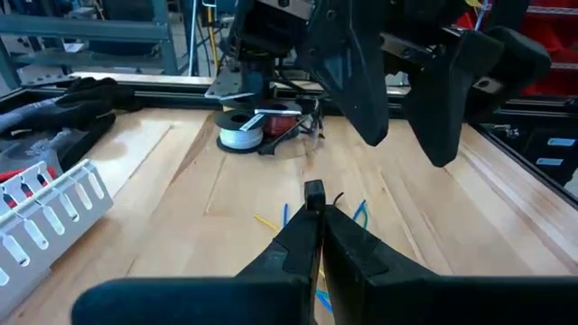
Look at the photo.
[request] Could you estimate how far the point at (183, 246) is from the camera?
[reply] about 0.245 m
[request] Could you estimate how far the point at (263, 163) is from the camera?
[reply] about 0.364 m
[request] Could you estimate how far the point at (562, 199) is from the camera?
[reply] about 0.339 m
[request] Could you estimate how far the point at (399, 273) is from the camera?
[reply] about 0.058 m
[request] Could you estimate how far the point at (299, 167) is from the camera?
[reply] about 0.361 m
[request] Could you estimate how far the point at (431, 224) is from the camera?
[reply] about 0.288 m
